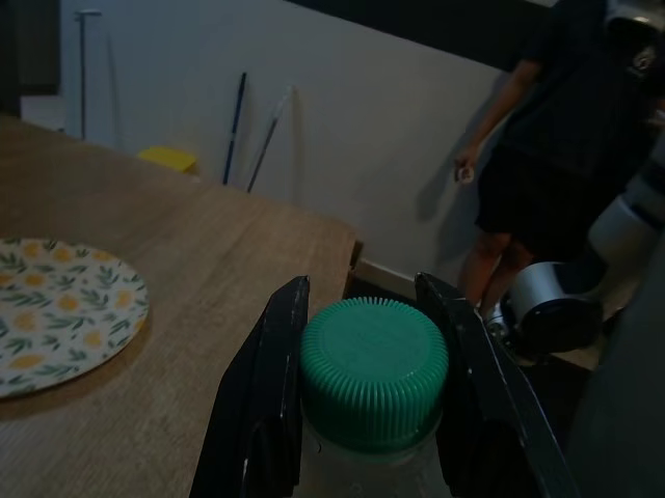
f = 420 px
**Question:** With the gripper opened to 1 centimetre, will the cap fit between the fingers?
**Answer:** no

